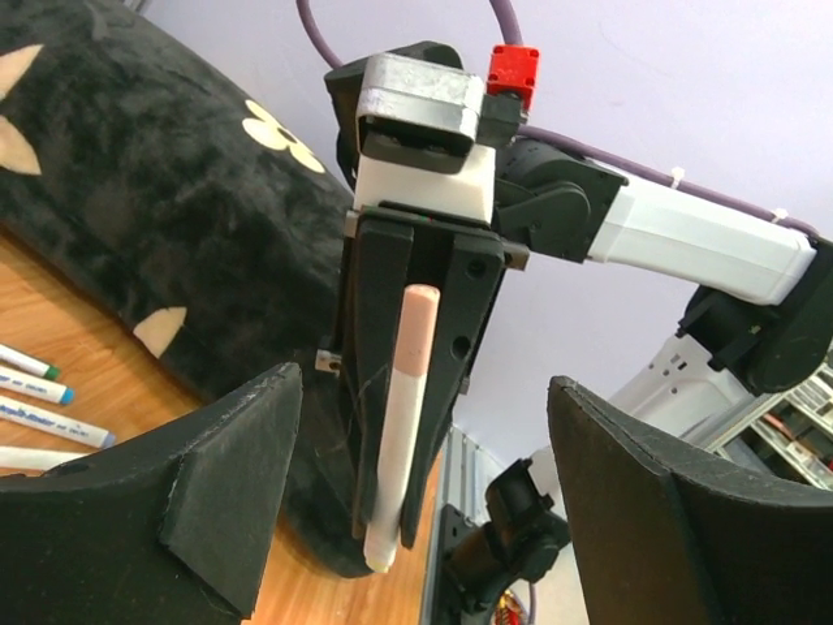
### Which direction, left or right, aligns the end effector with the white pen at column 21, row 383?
left

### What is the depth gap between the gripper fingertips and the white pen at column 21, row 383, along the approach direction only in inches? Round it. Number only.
4

